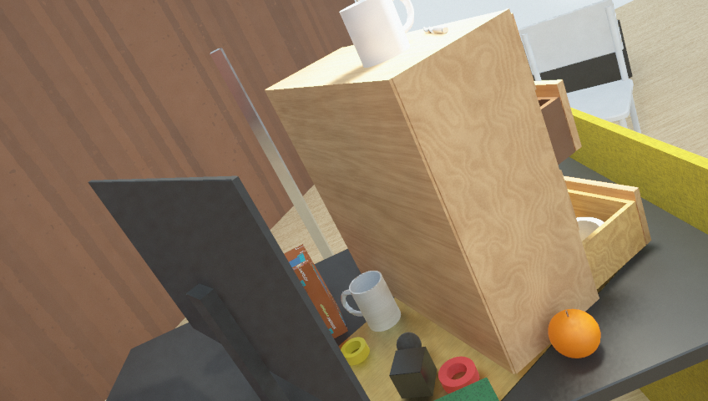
How far is the cube located at column 413, row 373 located from the mug located at column 372, row 301? Measure in mm. -> 195
Can you tell how far the ball located at column 408, row 341 is from the camera? Measure in mm. -> 835
Which lies at the greater depth: the mug located at column 372, row 301 or the cube located at column 413, row 373? -> mug
Does the spot at pixel column 506, row 398 fall at a range of less than 1200 mm from the camera? (Y/N) -> Y
Range to the spot at pixel column 586, row 225? Measure in mm. -> 884
I'd like to know how much farther the spot at pixel column 294, row 77 is than the spot at pixel column 459, row 328 from where the camera is. Measure in mm. -> 142
Which is further into the scene, the spot at pixel column 548, row 36 or the spot at pixel column 597, row 240? -> spot at pixel column 548, row 36
